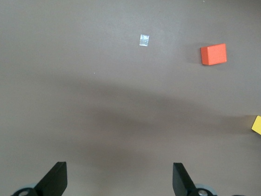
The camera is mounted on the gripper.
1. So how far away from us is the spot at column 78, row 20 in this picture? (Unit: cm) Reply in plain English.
The spot at column 78, row 20 lies at roughly 50.4cm from the camera.
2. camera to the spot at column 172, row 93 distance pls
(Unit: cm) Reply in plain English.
The distance between the camera and the spot at column 172, row 93 comes out to 55.1cm.
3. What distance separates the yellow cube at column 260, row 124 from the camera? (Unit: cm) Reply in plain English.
The yellow cube at column 260, row 124 sits 55.2cm from the camera.
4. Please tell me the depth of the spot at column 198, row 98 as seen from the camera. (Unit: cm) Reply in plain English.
In camera coordinates, the spot at column 198, row 98 has a depth of 55.5cm.
